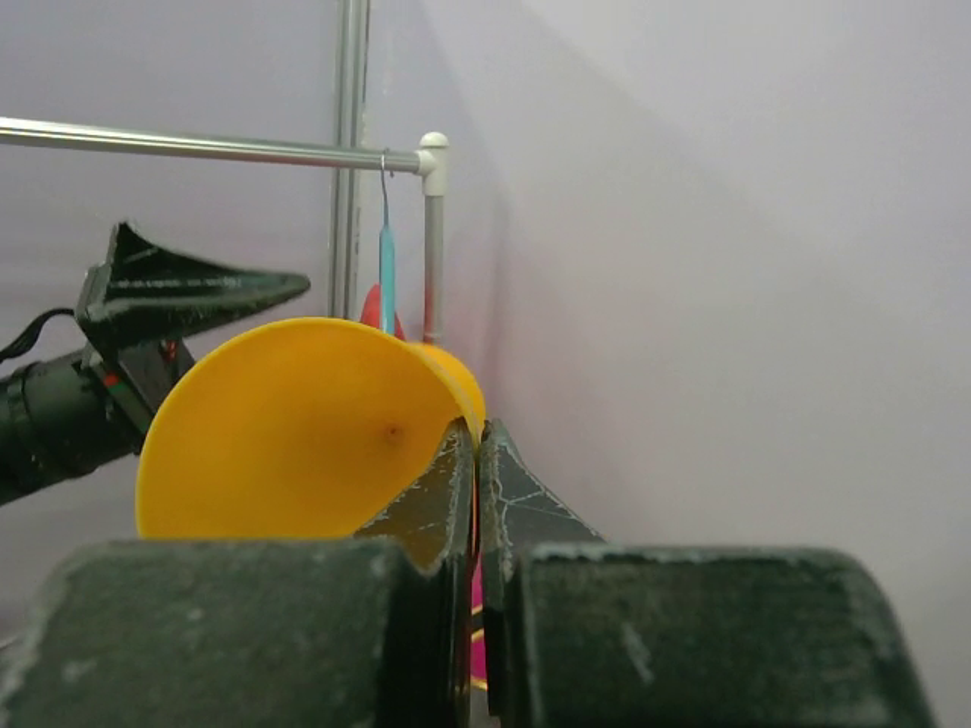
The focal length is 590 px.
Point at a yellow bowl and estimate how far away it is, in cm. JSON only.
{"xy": [298, 428], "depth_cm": 17.1}
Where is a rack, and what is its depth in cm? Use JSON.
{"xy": [427, 163], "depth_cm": 60.8}
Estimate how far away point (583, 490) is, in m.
0.69
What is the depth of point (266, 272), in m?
0.26
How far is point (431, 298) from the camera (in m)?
0.67
